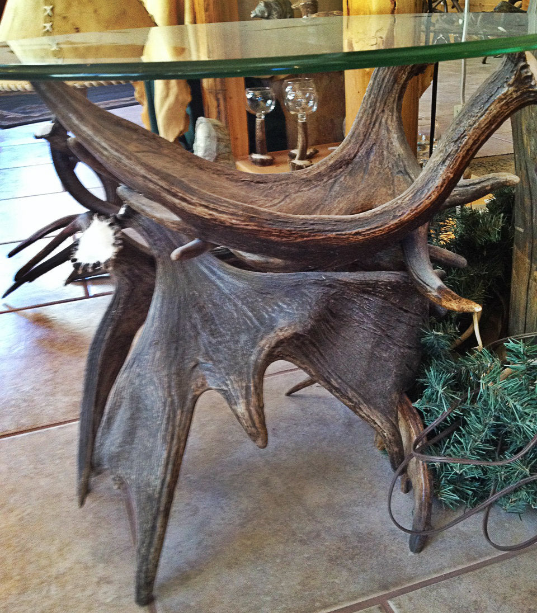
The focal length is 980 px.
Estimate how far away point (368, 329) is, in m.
1.183
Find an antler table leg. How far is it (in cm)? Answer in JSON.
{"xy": [234, 364], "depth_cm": 114.2}
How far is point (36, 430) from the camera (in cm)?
140.6
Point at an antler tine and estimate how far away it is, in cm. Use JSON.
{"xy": [429, 274], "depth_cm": 113.0}
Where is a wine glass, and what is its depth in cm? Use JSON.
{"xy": [301, 108], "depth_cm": 212.7}
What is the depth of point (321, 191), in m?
1.224
